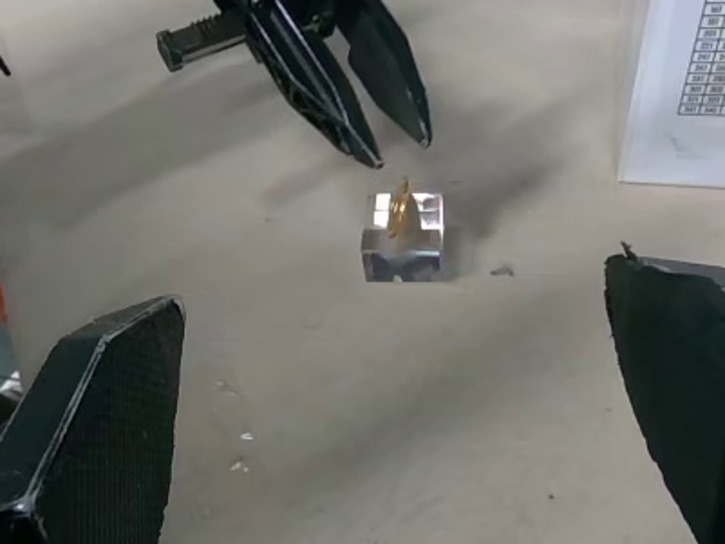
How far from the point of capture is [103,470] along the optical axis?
0.070 metres

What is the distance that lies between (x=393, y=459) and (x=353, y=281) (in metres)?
0.073

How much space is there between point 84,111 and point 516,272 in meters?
0.233

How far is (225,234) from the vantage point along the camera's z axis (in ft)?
0.949

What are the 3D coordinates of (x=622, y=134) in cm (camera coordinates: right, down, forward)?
(10.1, -5.4, 28.1)

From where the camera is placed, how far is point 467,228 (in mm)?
283

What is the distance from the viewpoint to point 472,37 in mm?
365

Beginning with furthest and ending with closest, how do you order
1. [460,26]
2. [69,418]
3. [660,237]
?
1. [460,26]
2. [660,237]
3. [69,418]

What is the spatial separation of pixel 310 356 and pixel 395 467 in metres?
0.050

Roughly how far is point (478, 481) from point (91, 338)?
16.6 cm

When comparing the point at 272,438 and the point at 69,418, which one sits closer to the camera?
the point at 69,418

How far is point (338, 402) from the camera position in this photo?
237 millimetres

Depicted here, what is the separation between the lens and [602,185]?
0.967 feet

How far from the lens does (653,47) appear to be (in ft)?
0.800

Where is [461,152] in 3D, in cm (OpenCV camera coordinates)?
(4.3, -5.2, 31.1)

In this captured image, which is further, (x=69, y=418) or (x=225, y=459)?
(x=225, y=459)

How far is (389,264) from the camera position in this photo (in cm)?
25.9

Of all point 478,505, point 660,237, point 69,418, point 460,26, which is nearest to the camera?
point 69,418

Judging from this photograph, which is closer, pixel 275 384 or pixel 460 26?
pixel 275 384

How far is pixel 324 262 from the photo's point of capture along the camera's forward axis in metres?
0.276

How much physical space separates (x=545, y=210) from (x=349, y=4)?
0.363 ft

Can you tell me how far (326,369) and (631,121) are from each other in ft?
0.474

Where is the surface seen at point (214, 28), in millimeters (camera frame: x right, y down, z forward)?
(-56, -92, 263)
